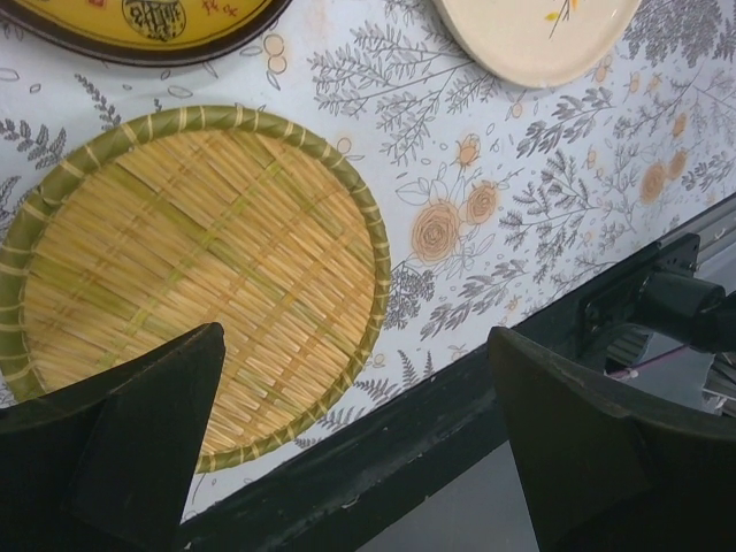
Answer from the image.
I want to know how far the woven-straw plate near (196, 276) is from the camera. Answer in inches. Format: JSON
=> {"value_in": 8.3}
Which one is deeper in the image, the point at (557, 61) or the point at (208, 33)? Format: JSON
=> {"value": "point at (557, 61)"}
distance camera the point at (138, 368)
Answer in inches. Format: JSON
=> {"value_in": 4.0}
